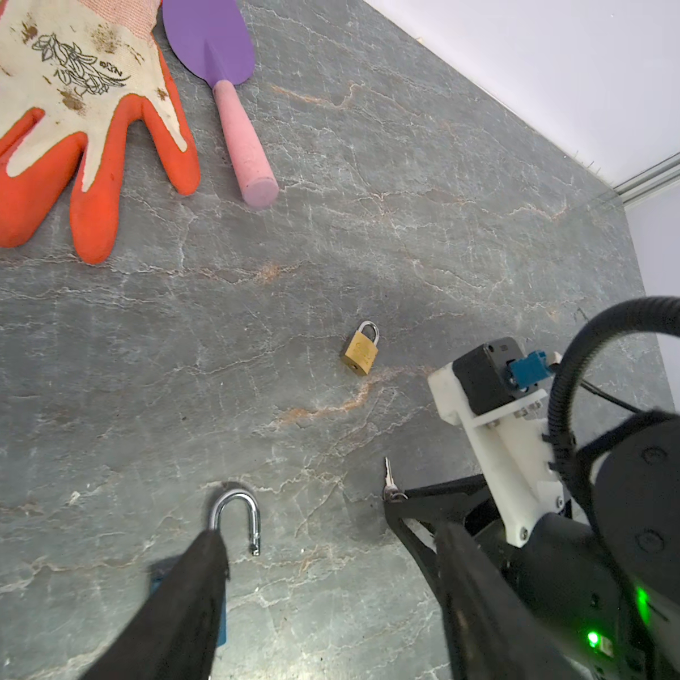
How far apart are the fingertips and the orange glove at (50, 106)? 26.2 cm
How far apart are the fingertips and the purple trowel at (208, 41)? 35.5 cm
